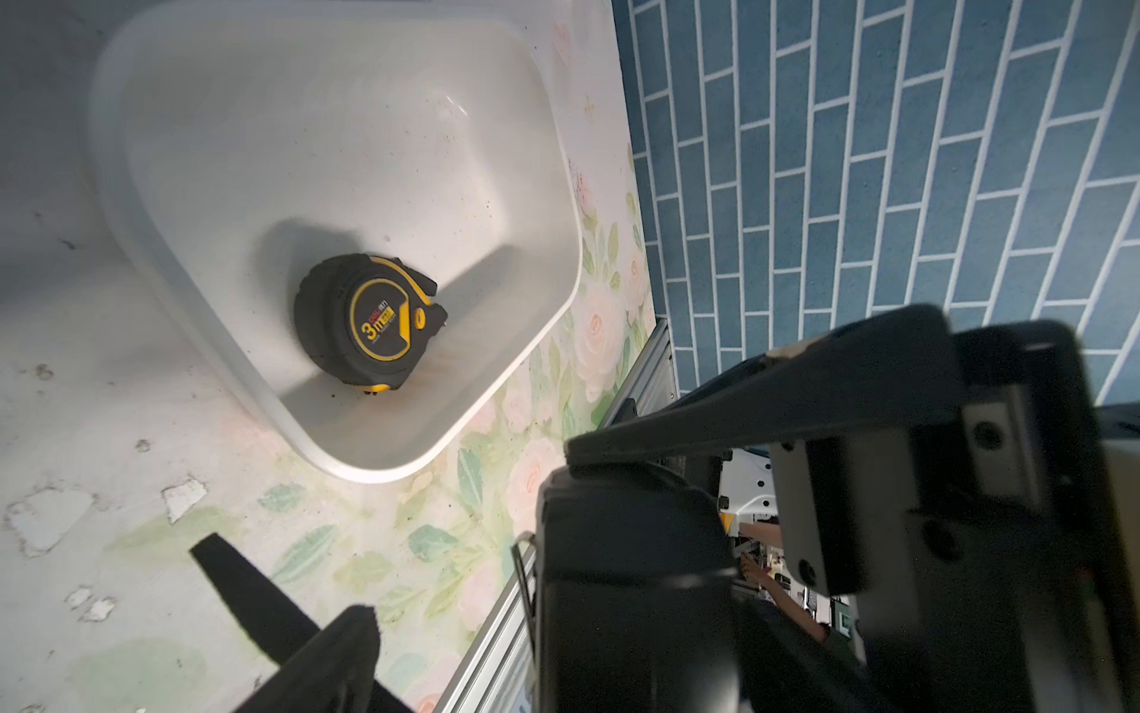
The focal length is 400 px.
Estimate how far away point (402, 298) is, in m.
0.205
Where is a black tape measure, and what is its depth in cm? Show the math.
Location: (366, 313)
Edges: (327, 372), (399, 261)
Size in pixels = sqrt((399 - 327)^2 + (372 - 261)^2) = 132 px
True size ≈ 6.2 cm
Depth = focal length * true size / size in pixels = 400 * 6.2 / 132 = 18.8 cm
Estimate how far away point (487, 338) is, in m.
0.266
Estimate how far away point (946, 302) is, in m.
0.527
